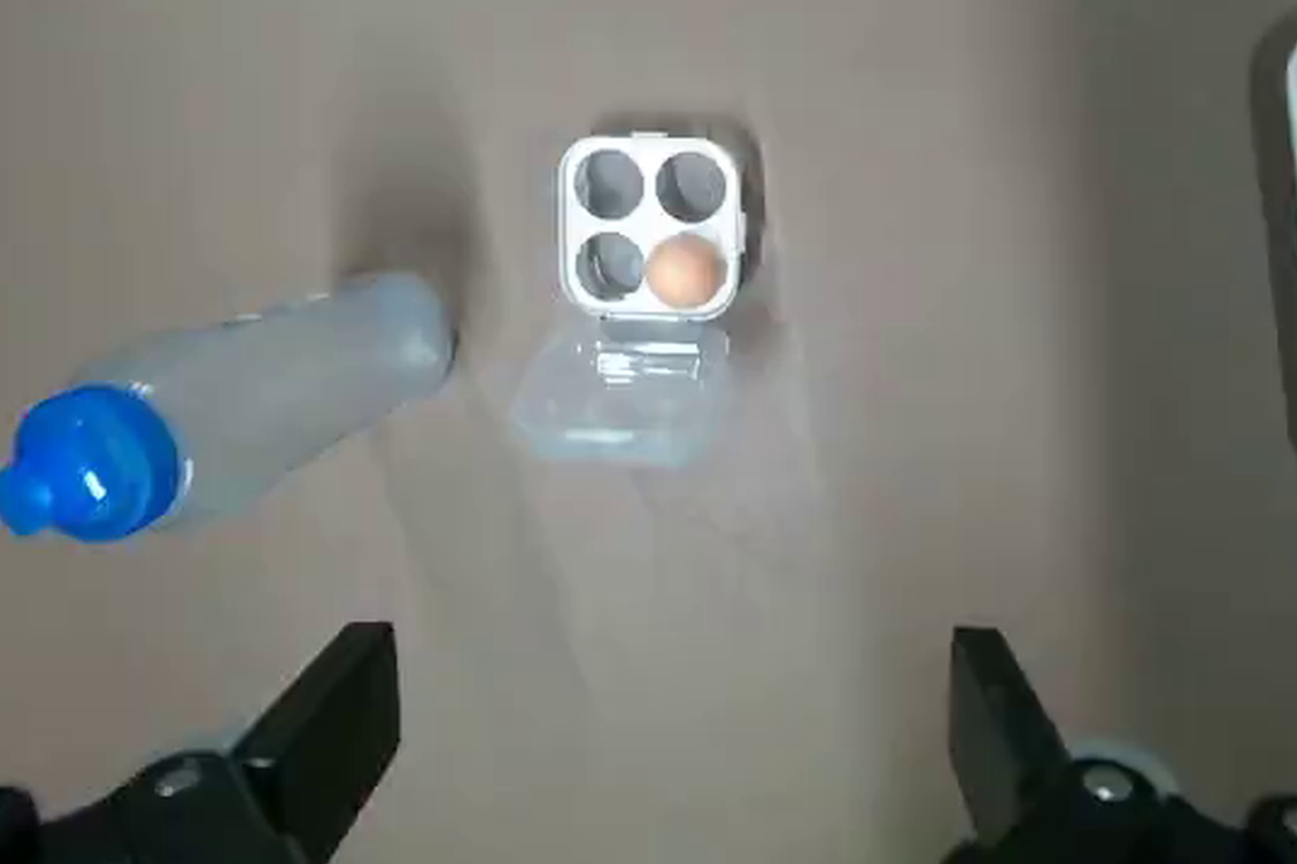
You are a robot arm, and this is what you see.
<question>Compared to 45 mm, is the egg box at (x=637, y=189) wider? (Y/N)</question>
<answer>Y</answer>
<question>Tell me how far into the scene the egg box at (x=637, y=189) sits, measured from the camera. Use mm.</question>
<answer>approximately 536 mm</answer>
